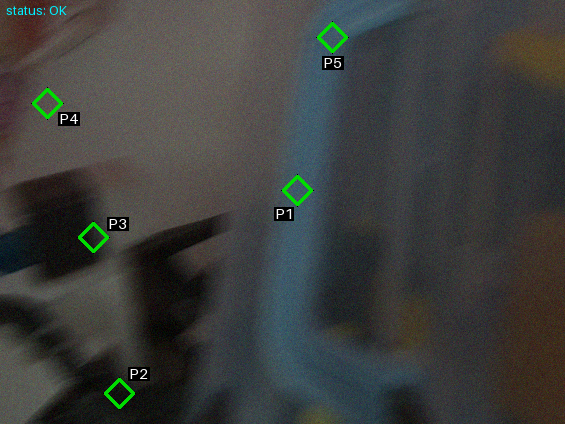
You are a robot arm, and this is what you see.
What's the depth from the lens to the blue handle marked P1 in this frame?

The blue handle marked P1 has a depth from the camera of 5.0 in.

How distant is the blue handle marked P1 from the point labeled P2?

The 3D distance between the point labeled P2 and the blue handle marked P1 comes to 5.3 in.

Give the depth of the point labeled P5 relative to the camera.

The point labeled P5 is at a depth of 4.9 in.

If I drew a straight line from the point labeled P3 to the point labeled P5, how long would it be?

In the real scene, the point labeled P3 and the point labeled P5 are separated by 4.4 in, point to point.

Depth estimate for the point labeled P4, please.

The point labeled P4 has a depth from the camera of 21.9 in.

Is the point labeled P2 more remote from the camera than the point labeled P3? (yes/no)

yes

